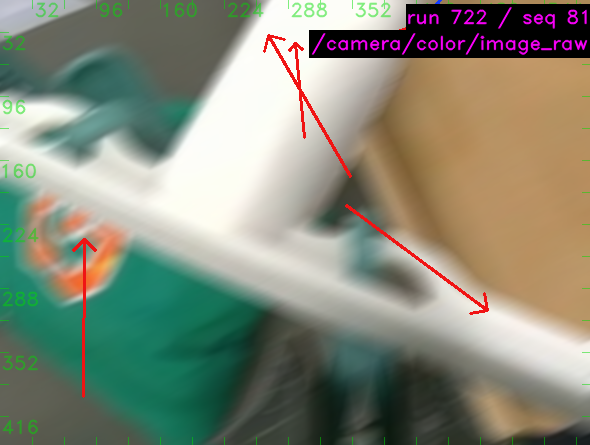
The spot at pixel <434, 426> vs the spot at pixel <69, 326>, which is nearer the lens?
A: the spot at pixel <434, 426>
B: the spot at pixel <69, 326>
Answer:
A
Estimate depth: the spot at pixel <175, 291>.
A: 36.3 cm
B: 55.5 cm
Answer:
B
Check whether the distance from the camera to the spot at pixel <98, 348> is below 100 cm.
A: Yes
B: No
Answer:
A
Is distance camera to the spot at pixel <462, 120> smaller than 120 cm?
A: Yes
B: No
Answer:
A
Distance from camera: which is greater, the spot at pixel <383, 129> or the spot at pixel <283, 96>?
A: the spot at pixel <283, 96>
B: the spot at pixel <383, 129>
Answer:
B
